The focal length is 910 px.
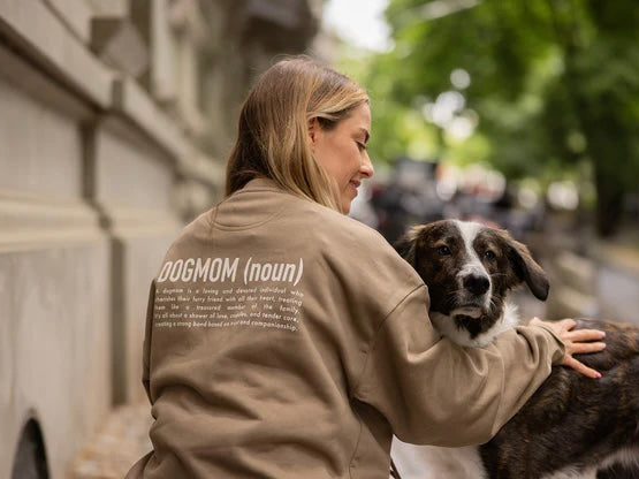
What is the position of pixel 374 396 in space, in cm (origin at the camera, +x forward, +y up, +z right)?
(236, -41, 14)

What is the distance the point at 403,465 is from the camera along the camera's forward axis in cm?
339

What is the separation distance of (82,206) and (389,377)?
13.2ft

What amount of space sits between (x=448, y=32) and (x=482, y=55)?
0.82 m

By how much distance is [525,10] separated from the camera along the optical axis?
17.8 metres

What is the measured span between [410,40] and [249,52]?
4721mm

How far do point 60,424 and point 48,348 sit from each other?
545 mm

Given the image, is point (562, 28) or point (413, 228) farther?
point (562, 28)

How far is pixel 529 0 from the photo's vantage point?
18.0 meters

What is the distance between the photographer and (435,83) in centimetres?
1861

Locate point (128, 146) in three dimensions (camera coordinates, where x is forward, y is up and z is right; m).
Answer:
(7.94, 0.81, -1.66)

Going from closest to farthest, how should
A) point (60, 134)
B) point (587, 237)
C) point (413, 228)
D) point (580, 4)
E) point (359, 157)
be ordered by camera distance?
point (359, 157)
point (413, 228)
point (60, 134)
point (580, 4)
point (587, 237)

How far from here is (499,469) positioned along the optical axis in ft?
10.5

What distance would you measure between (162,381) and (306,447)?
0.43m

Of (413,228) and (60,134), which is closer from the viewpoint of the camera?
(413,228)

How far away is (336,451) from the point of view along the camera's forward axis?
2300 mm

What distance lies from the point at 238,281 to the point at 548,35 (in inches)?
708

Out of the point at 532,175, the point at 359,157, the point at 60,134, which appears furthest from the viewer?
the point at 532,175

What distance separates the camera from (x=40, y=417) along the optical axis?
14.2 ft

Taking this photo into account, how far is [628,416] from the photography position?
3.28m

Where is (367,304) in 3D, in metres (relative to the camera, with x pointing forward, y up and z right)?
(2.31, -0.17, 0.12)

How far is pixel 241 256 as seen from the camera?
2.44m

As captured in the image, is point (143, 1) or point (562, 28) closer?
point (143, 1)
